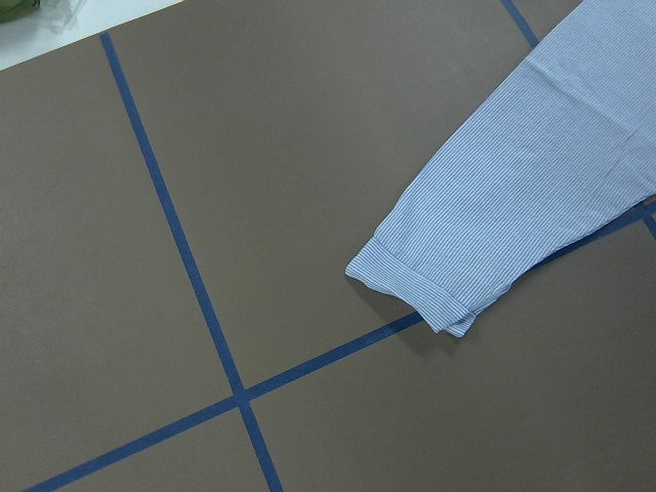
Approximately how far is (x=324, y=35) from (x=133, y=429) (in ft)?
1.354

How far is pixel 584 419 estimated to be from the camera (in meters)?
0.394

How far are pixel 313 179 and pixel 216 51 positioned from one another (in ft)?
0.565

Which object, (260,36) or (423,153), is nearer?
(423,153)

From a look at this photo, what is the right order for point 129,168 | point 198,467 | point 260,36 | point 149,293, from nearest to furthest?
point 198,467, point 149,293, point 129,168, point 260,36

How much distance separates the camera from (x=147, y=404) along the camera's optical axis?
1.315 feet

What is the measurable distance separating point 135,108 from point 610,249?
1.537ft

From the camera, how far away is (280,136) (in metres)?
0.461

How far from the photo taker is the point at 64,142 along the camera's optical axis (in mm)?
462

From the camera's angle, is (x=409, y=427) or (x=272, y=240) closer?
(x=409, y=427)

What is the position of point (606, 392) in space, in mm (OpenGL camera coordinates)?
(233, -120, -399)

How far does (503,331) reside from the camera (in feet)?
1.353

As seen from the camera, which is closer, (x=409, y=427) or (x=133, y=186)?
(x=409, y=427)

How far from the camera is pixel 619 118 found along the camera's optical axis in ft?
1.512

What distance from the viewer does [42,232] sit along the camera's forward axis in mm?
440

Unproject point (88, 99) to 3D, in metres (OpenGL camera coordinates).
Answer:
(-0.239, 0.148, -0.474)

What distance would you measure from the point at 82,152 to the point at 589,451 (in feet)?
1.722

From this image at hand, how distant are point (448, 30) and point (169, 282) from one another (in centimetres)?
37.3

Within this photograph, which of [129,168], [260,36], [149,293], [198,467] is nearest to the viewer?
[198,467]

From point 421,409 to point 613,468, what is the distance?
160mm

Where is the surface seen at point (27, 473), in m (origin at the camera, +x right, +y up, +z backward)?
(-0.247, -0.184, -0.388)

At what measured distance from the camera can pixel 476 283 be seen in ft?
1.362

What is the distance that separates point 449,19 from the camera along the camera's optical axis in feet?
1.614
